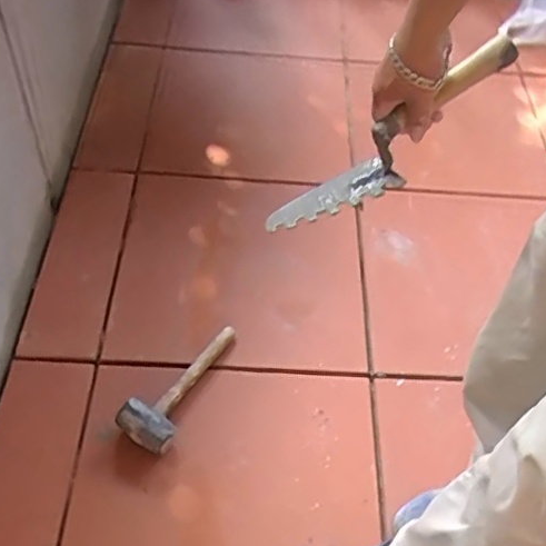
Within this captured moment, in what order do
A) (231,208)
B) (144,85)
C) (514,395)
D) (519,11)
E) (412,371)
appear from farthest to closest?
(519,11)
(144,85)
(231,208)
(412,371)
(514,395)

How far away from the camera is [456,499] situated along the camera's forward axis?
29.61 inches

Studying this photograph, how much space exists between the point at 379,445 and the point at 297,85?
1.040m

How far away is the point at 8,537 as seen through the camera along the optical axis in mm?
970

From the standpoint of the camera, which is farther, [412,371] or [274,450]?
[412,371]

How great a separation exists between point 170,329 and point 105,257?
229mm

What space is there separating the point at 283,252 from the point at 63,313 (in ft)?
1.485

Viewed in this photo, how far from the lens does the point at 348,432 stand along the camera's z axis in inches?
44.56

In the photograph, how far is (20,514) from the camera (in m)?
0.990

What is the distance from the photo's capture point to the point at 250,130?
1637mm

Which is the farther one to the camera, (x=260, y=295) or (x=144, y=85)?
(x=144, y=85)

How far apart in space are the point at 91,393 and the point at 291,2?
132.2cm

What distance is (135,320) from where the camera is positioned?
1.239 metres

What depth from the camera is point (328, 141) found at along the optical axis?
160.4 cm

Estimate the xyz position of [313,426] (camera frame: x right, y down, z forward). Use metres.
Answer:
(0.070, 0.270, 1.129)

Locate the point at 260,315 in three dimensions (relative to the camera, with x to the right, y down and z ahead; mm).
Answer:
(-25, 86, 1308)

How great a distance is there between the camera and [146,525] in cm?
100.5

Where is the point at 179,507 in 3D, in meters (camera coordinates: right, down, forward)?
(-0.150, 0.377, 1.029)

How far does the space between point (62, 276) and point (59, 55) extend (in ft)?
1.520

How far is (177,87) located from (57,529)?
1.113 meters

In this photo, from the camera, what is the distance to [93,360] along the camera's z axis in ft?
3.904

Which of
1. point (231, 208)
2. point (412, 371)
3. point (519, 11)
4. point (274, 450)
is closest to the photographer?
point (274, 450)

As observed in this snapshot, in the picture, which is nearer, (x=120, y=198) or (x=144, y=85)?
(x=120, y=198)
